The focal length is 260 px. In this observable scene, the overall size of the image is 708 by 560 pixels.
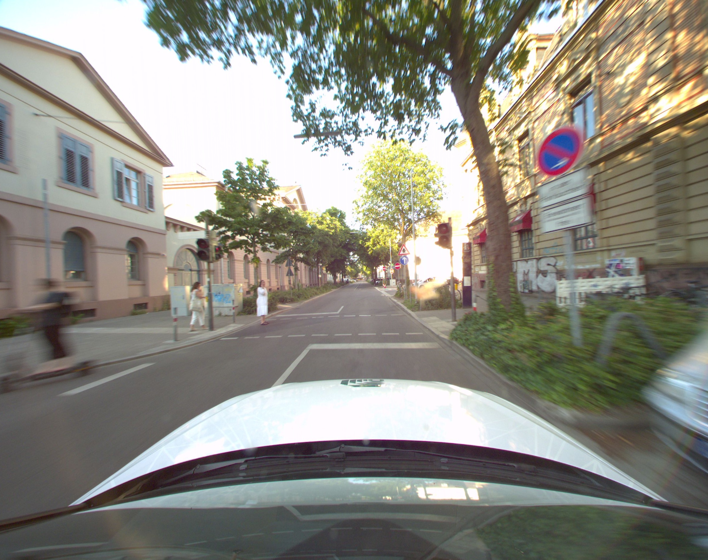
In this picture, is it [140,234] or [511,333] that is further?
[140,234]

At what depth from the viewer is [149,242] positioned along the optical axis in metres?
14.4

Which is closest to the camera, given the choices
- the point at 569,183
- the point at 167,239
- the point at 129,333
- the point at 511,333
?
the point at 569,183

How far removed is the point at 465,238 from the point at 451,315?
3846 centimetres

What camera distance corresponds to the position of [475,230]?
64.2ft

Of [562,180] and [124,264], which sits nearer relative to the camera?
[562,180]

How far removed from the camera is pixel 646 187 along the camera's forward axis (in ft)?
25.7

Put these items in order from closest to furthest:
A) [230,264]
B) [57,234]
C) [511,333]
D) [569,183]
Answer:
[569,183], [511,333], [57,234], [230,264]

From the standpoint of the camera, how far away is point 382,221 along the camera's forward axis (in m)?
21.5

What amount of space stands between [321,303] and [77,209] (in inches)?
497

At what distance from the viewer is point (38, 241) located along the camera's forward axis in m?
9.44

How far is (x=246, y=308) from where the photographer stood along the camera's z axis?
13484 mm

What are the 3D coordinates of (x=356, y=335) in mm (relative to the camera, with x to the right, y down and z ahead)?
(-67, 1564, 7409)

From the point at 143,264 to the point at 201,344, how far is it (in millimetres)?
10481

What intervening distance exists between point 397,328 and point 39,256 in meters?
12.9

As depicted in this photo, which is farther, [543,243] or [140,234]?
[140,234]

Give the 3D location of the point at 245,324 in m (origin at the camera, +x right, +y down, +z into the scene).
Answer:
(-4.43, 1.78, 10.34)

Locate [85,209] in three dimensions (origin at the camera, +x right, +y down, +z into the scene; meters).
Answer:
(-11.46, -2.85, 11.11)

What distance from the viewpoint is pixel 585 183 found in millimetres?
3006

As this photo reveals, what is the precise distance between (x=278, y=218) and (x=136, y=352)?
905 cm

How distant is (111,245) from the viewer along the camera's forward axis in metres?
12.1

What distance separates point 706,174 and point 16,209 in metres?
20.1

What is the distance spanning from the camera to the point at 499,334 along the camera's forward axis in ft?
14.9
